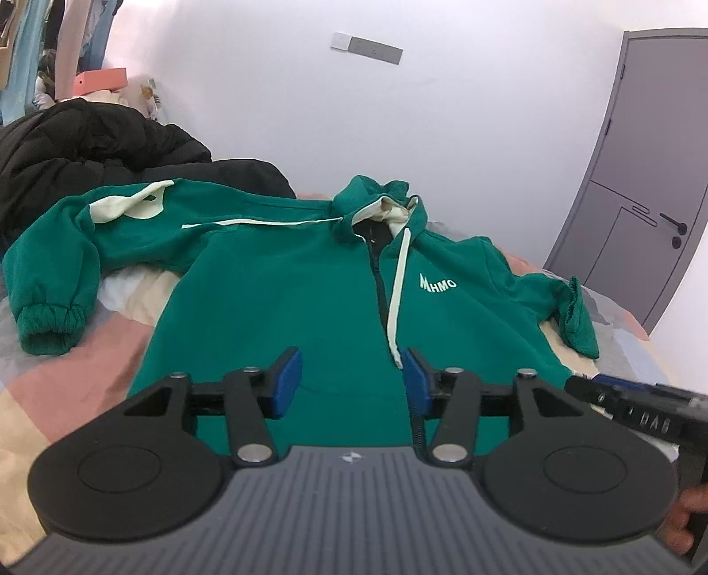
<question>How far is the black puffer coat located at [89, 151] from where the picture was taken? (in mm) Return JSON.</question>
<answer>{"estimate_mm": 424}</answer>
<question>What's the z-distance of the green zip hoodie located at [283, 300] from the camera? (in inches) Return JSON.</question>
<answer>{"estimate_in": 16.6}</answer>
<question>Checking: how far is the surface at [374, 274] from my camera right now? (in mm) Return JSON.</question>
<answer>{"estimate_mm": 573}</answer>
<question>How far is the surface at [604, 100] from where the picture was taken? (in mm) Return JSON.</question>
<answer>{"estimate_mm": 1343}</answer>
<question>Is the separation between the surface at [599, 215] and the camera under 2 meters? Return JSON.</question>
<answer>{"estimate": true}</answer>
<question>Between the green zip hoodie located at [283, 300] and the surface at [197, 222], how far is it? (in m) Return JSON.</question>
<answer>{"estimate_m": 0.206}</answer>
